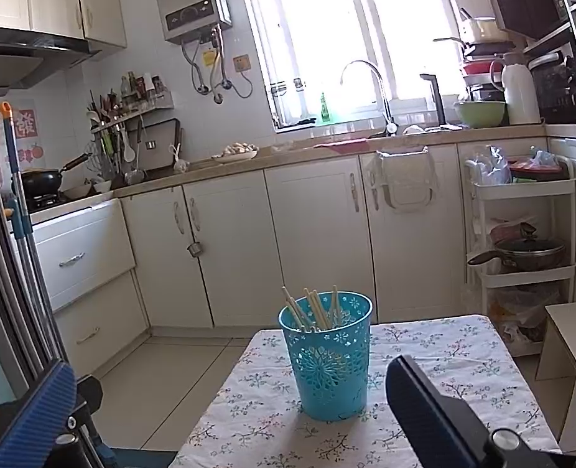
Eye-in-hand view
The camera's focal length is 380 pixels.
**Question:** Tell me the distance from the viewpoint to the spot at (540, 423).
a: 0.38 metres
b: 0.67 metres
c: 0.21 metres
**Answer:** a

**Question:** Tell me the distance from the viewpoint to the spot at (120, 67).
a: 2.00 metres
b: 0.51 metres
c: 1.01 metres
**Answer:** a

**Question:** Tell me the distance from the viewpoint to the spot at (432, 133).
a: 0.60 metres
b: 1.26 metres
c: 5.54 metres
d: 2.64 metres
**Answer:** b

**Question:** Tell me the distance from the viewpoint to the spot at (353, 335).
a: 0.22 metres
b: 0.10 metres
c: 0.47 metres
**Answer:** c

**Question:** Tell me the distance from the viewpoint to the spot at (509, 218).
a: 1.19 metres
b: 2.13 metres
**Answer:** a

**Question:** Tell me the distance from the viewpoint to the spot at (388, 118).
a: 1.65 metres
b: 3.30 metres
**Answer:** a

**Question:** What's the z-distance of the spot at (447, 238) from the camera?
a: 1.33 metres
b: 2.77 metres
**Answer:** a

